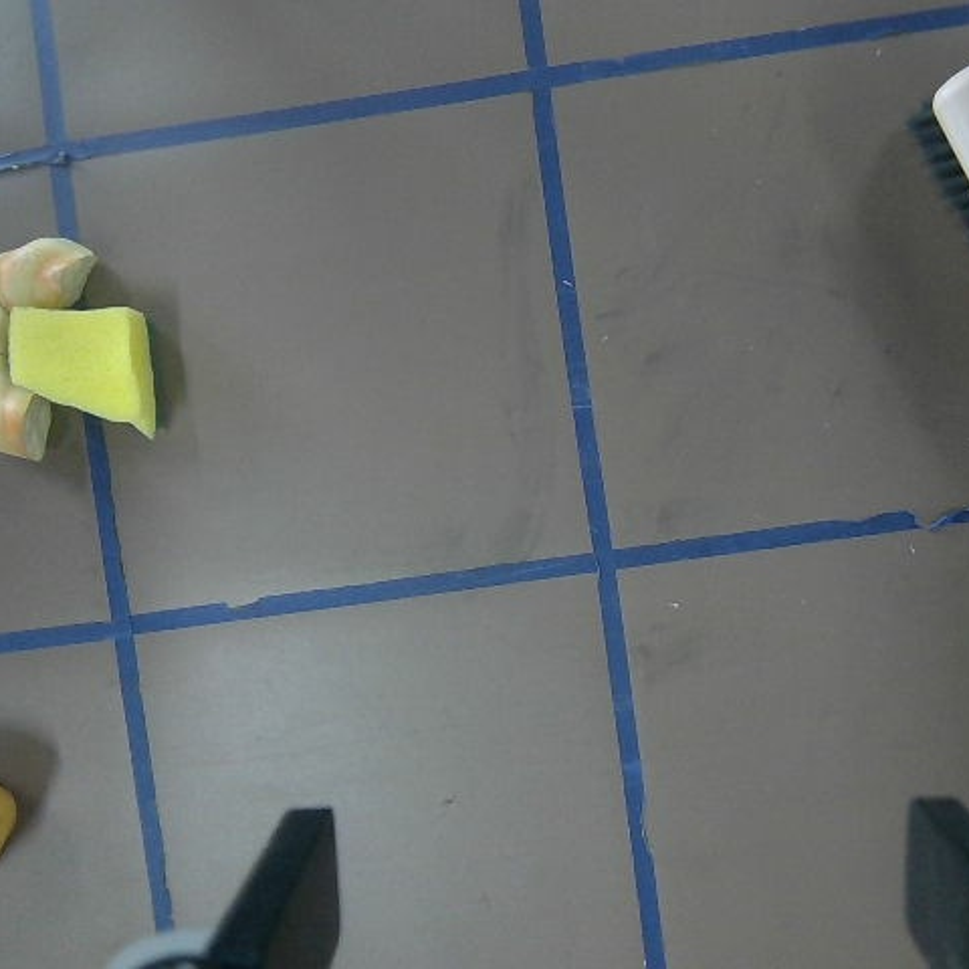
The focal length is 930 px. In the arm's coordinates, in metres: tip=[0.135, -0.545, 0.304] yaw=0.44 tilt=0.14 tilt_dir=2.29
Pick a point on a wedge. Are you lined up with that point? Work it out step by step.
Wedge: pixel (81, 366)
Going straight down, the gripper lands at: (598, 624)
Error right in the image: about -0.243 m
Error up in the image: about 0.129 m
Image right, in the arm's axes = (cos(yaw), sin(yaw)) = (cos(0.44), sin(0.44)) = (0.905, 0.426)
Image up, in the arm's axes = (-sin(yaw), cos(yaw)) = (-0.426, 0.905)
Move = error right * image right + error up * image up = -0.243 * (0.905, 0.426) + 0.129 * (-0.426, 0.905) = (-0.275, 0.013) m
Goal = tip + move = (0.135, -0.545) + (-0.275, 0.013) = (-0.140, -0.532) m
Distance to move = sqrt((-0.275)^2 + 0.013^2) = 0.275 m
Lined up (within 0.02 m)? 0.275 >= 0.02, so no
